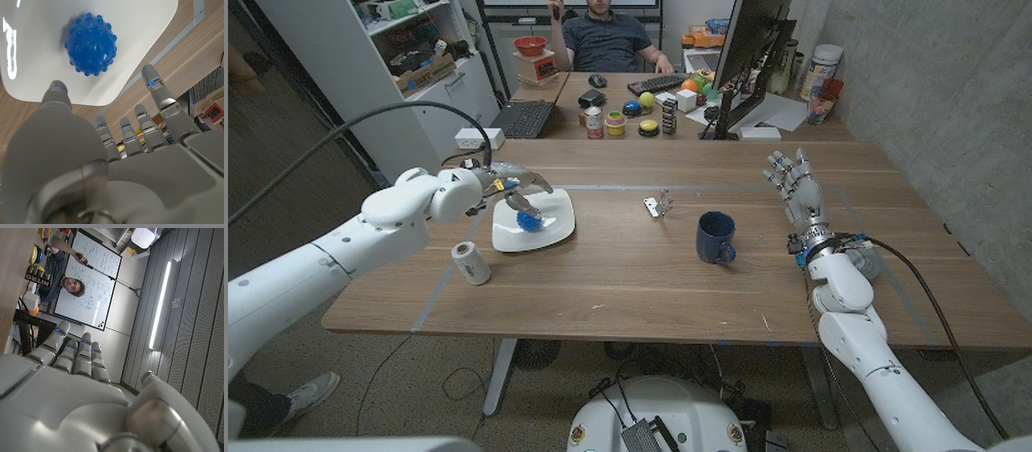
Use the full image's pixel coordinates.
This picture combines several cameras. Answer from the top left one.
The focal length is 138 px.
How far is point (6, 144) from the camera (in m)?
0.303
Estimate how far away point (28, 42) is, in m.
0.164
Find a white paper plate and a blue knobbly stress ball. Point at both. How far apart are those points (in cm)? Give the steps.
White paper plate: at (30, 56), depth ≈ 17.3 cm
Blue knobbly stress ball: at (91, 44), depth ≈ 14.2 cm
Gap across the image ≈ 7.8 cm
Depth gap = 17.3 - 14.2 = 3.1 cm
Straight-line distance = √(gap across the image² + depth gap²) = √(7.8² + 3.1²) = 8.4 cm
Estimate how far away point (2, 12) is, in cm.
14.0
